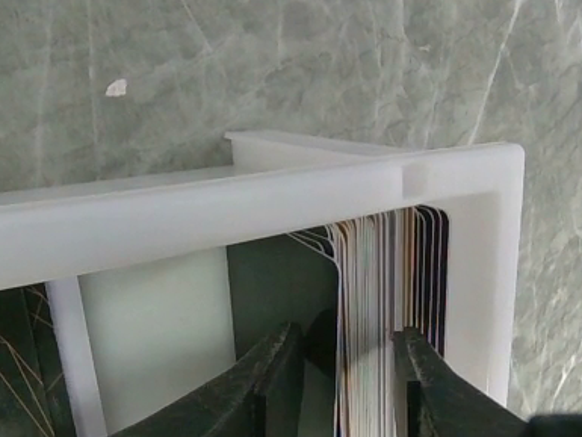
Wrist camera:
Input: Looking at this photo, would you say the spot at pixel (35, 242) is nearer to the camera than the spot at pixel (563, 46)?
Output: Yes
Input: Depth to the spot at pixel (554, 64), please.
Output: 0.252m
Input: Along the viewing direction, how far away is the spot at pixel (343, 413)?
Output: 0.145m
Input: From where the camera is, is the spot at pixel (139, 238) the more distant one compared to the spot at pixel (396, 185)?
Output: No
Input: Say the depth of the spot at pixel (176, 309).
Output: 0.180m
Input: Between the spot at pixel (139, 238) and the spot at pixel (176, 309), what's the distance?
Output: 0.087m
